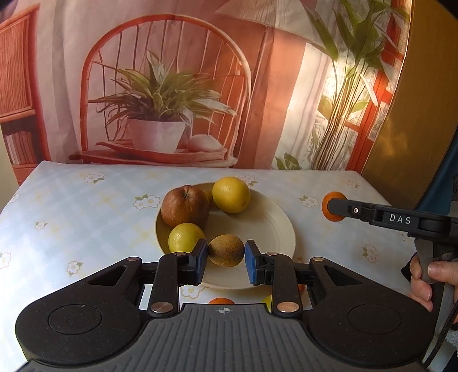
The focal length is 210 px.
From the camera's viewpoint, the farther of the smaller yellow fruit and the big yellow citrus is the big yellow citrus.
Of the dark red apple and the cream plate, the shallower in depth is the dark red apple.
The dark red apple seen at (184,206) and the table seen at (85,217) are 16.8 centimeters apart.
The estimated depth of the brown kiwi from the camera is 14.4 centimeters.
